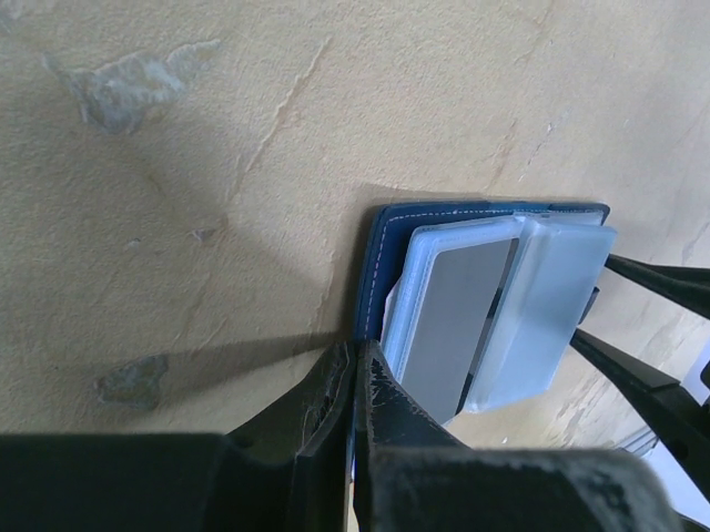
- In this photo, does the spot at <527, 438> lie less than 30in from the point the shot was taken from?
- yep
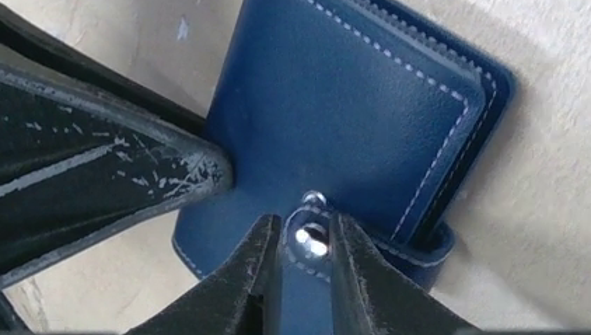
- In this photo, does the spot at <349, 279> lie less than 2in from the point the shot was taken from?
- nope
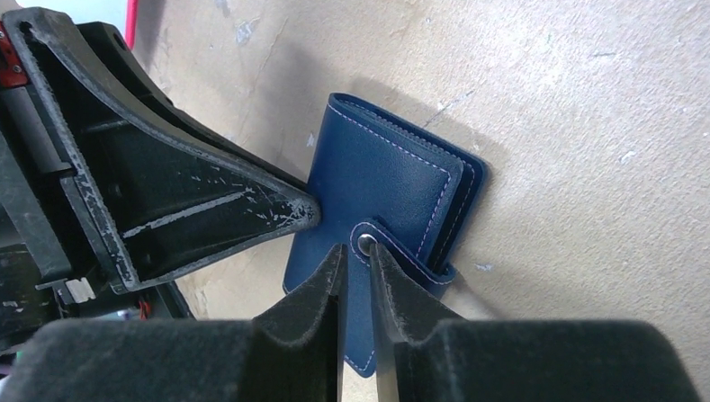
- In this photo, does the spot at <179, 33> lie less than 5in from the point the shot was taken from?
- nope
